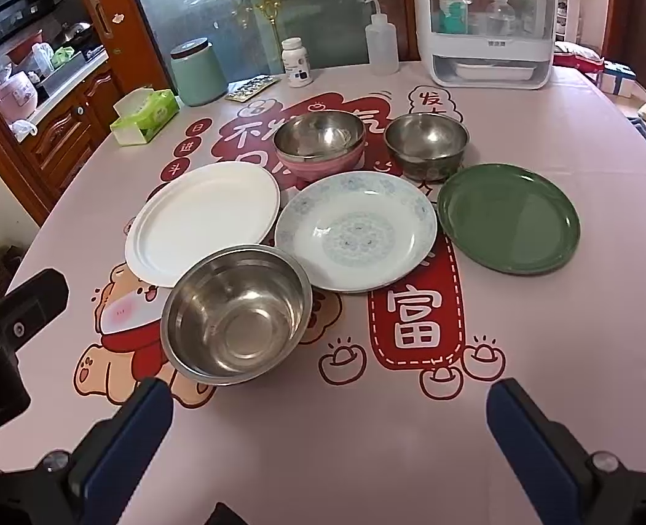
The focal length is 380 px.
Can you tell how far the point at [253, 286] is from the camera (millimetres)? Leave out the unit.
396
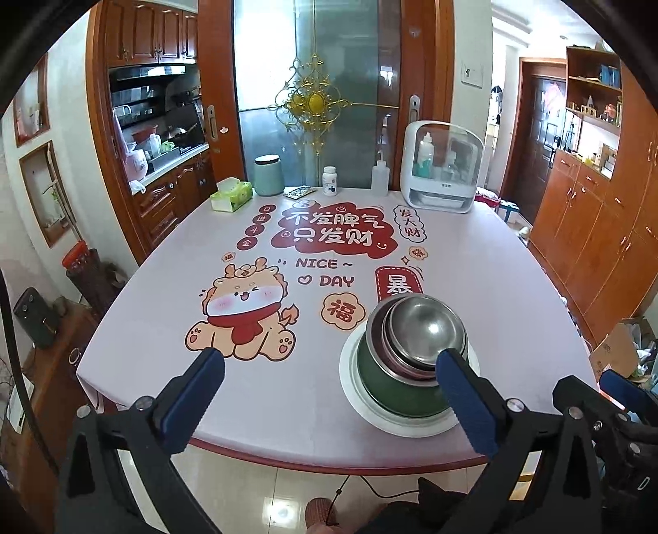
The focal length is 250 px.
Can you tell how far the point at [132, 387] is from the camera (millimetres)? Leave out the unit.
318
